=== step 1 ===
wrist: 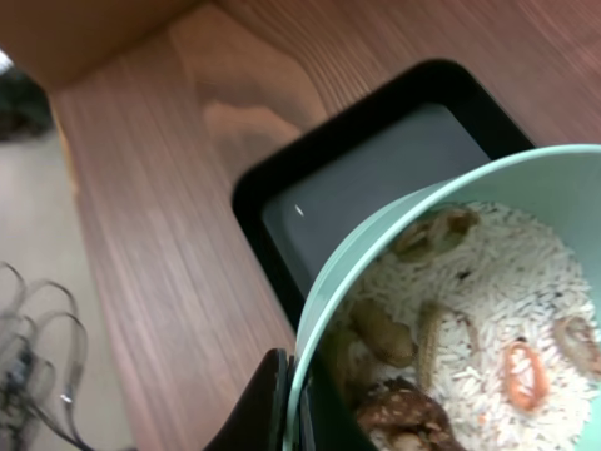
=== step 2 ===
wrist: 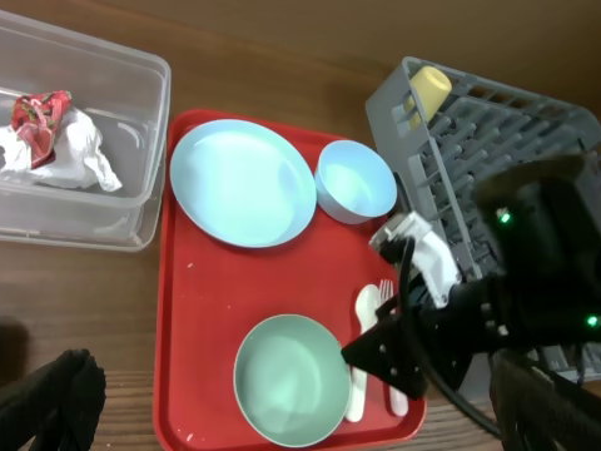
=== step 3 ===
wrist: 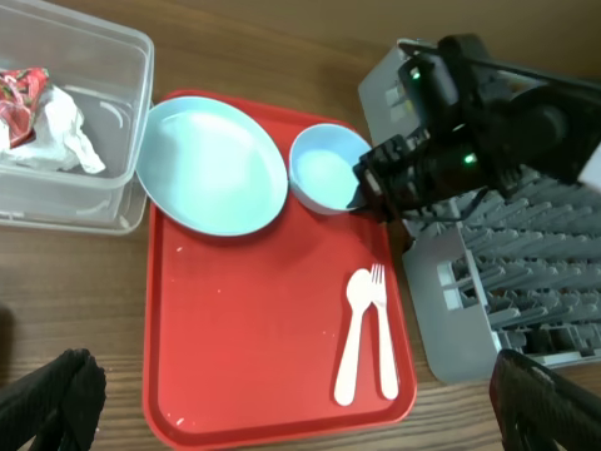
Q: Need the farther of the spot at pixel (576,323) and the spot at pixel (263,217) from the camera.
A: The spot at pixel (576,323)
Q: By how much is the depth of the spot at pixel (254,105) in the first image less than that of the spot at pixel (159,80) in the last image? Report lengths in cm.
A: 15.7 cm
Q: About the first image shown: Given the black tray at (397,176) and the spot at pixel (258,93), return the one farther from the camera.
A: The spot at pixel (258,93)
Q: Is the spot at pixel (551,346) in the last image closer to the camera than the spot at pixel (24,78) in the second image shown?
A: No
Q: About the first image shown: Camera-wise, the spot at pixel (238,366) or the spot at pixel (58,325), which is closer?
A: The spot at pixel (238,366)
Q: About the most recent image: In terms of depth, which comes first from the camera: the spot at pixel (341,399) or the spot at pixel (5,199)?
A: The spot at pixel (5,199)
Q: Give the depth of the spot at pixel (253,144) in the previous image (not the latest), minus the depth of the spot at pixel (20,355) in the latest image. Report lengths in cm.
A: 20.4 cm
